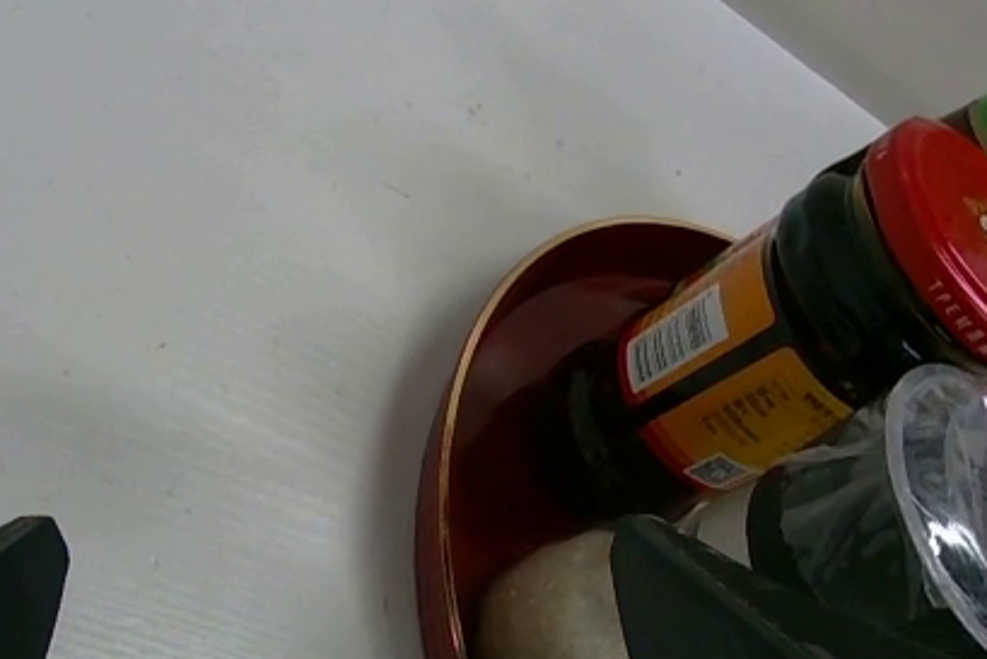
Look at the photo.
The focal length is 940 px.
Gripper needs to go left or right to reach the red-capped jar @ column 961, row 240? Tell me briefly. -> Easy: right.
How much approach distance remains between the fingertips and the red-capped jar @ column 961, row 240 in centimeters? Round it. Tell me briefly. -> The red-capped jar @ column 961, row 240: 8 centimetres.
